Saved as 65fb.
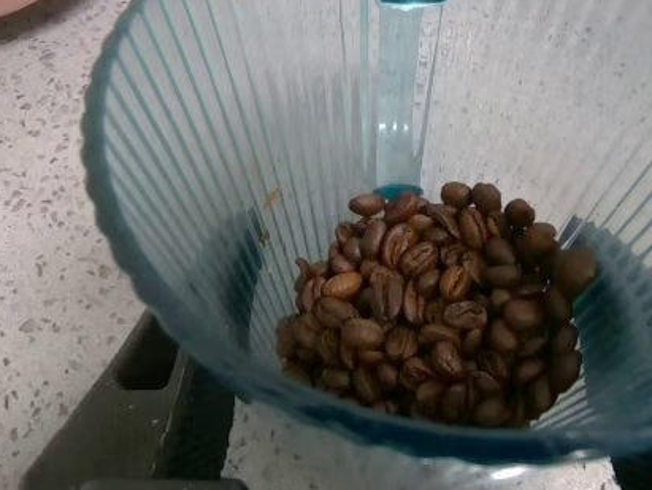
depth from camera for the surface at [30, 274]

Along the camera's viewing axis, the surface at [30, 274] is 16.4 cm out.

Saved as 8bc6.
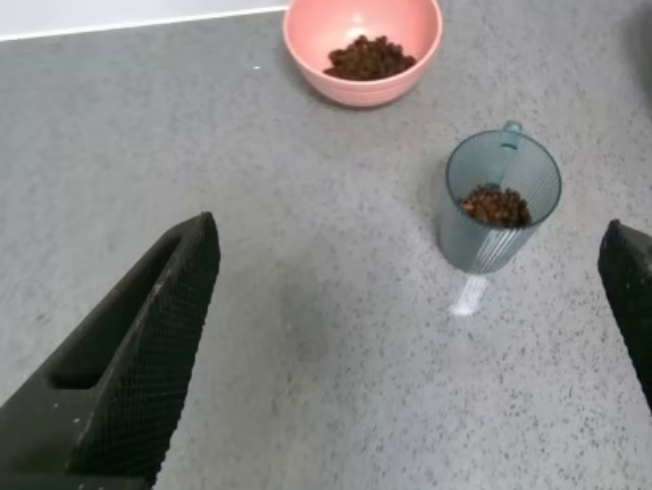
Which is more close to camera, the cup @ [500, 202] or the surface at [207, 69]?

Weighing the cup @ [500, 202] against the surface at [207, 69] for camera distance, the nearer is the cup @ [500, 202].

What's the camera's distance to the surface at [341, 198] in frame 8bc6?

In camera coordinates, the surface at [341, 198] in frame 8bc6 has a depth of 49.2 cm.

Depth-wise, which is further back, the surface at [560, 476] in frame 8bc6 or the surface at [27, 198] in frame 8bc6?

In terms of distance to the camera, between the surface at [560, 476] in frame 8bc6 and the surface at [27, 198] in frame 8bc6 the larger belongs to the surface at [27, 198] in frame 8bc6.

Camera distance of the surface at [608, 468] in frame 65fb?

The range from the camera to the surface at [608, 468] in frame 65fb is 14.1 cm.

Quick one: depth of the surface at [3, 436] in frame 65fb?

The distance from the camera to the surface at [3, 436] in frame 65fb is 14.5 cm.

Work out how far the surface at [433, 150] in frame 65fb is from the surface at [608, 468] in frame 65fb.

The direct distance between the surface at [433, 150] in frame 65fb and the surface at [608, 468] in frame 65fb works out to 10.5 cm.

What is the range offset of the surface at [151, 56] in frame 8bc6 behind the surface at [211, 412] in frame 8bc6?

The offset in depth of the surface at [151, 56] in frame 8bc6 relative to the surface at [211, 412] in frame 8bc6 is 16.1 cm.

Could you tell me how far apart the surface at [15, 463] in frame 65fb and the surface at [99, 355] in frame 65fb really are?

distance from the surface at [15, 463] in frame 65fb to the surface at [99, 355] in frame 65fb is roughly 3.4 cm

